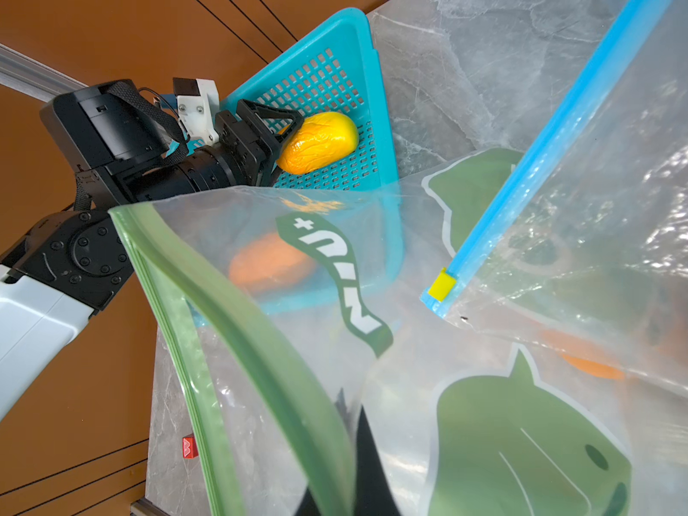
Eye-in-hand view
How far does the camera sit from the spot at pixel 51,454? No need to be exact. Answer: Somewhere near 50 centimetres.
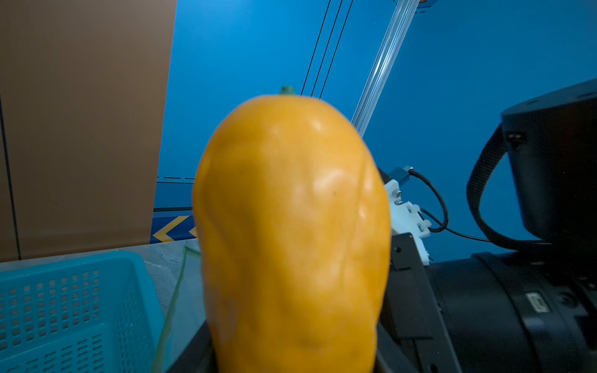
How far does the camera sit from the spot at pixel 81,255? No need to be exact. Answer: Somewhere near 42 centimetres.
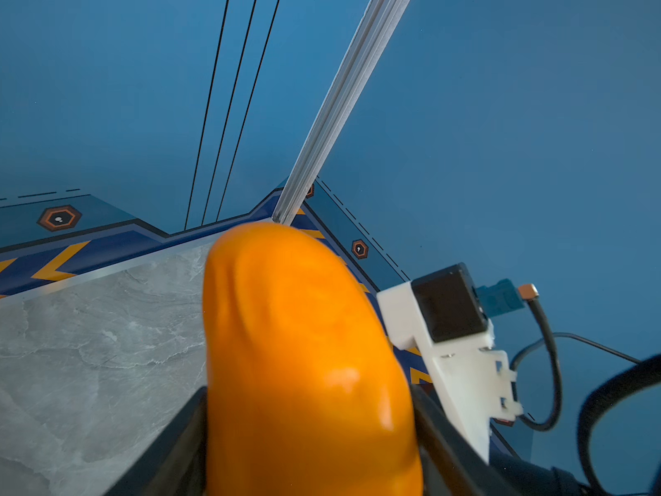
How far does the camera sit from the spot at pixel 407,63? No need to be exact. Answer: Somewhere near 49 centimetres.
